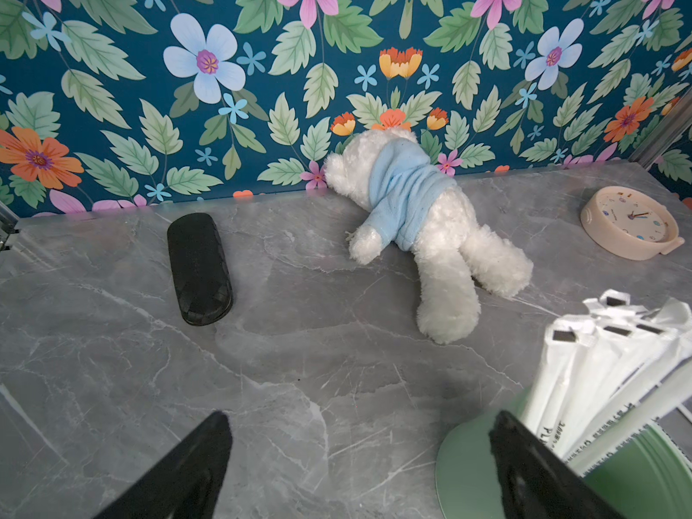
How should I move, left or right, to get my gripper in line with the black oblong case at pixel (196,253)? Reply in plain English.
From what I can see, left.
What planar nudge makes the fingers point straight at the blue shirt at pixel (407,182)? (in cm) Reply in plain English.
5.2 cm right and 0.5 cm up, roughly.
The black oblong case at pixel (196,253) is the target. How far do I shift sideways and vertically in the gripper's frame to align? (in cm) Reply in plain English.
It's 21.5 cm left and 7.1 cm down.
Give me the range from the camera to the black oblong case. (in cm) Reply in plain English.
37.0 cm or so.
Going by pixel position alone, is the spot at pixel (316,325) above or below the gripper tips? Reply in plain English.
The spot at pixel (316,325) appears above the gripper tips in the photo.
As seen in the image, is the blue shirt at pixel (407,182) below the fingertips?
No.
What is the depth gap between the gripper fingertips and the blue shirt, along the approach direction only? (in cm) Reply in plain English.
30.7 cm from the fingertips.
